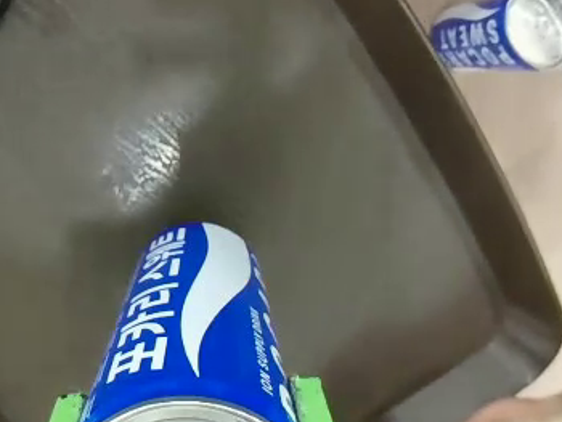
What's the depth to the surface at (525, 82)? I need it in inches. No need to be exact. 18 in
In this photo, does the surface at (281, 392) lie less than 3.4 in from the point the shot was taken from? no
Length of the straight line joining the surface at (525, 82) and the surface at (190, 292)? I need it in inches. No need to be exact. 15 in
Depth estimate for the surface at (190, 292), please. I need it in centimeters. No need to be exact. 16 cm
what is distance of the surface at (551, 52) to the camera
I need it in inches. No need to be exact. 12 in
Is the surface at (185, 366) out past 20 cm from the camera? no
